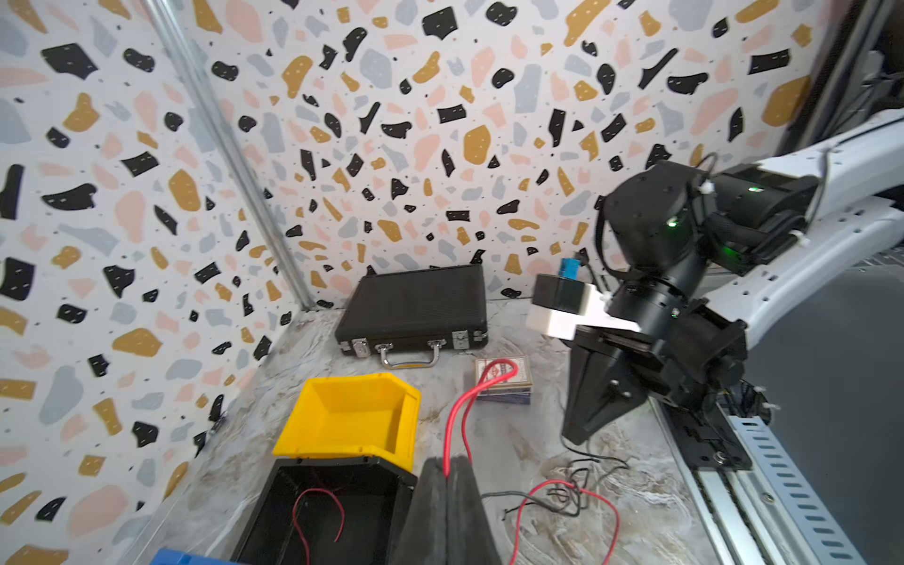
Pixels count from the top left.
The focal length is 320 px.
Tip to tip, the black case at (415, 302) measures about 291 millimeters.
